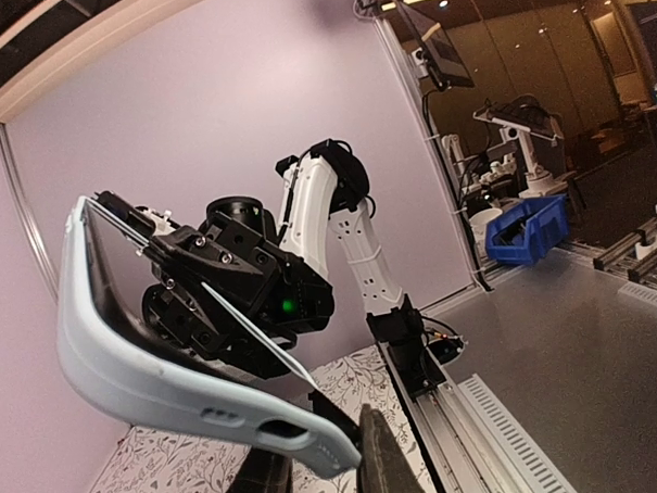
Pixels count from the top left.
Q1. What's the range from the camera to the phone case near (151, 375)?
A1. 4.8 centimeters

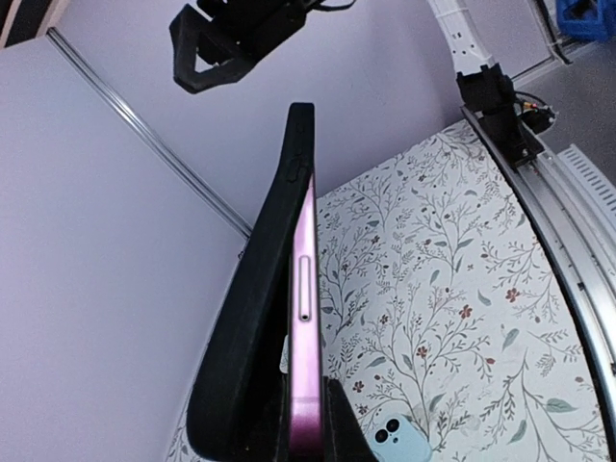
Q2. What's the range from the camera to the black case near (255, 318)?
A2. 7.1 centimeters

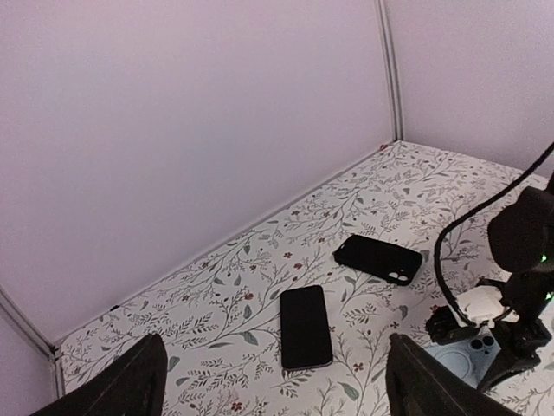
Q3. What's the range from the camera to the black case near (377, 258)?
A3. 48.7 centimeters

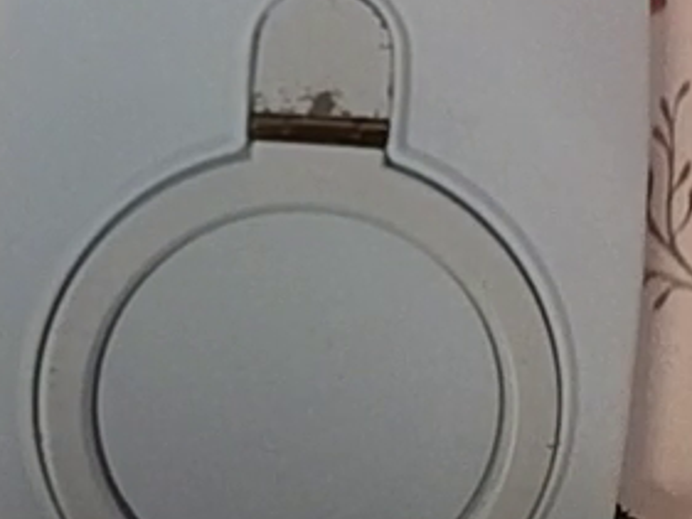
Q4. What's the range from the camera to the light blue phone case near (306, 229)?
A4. 8.4 centimeters

